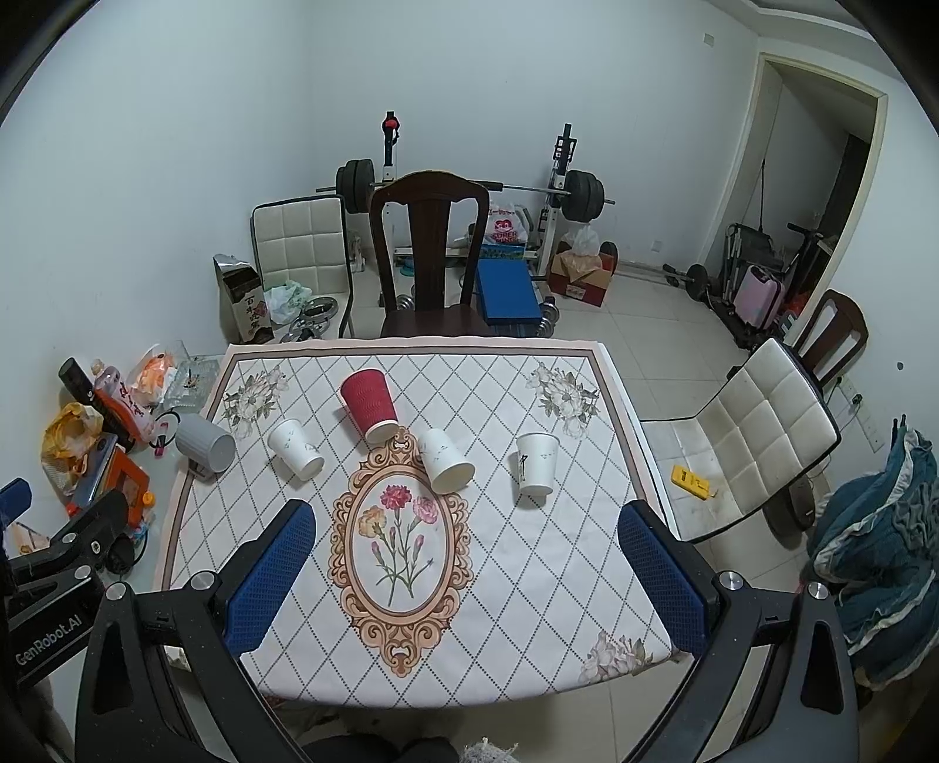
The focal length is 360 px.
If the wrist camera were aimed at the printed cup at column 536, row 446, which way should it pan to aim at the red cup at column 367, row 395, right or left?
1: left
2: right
1: left

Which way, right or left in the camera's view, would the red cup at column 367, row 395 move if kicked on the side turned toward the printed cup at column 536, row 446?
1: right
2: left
2: left

